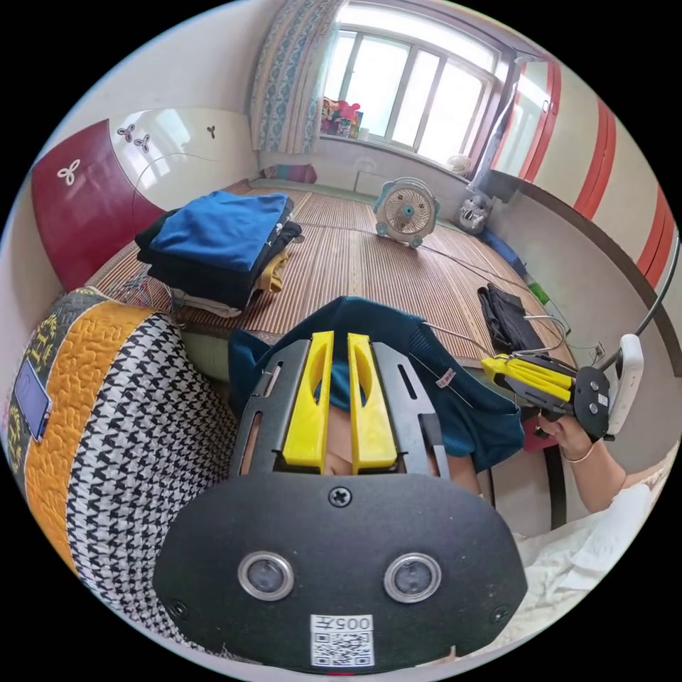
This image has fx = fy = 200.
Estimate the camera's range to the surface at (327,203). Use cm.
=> 114.9
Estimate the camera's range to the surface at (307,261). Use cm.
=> 64.9
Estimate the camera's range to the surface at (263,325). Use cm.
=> 46.6
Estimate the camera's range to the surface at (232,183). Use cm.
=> 99.4
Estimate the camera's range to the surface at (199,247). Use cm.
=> 30.8
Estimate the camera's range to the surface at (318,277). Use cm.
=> 60.6
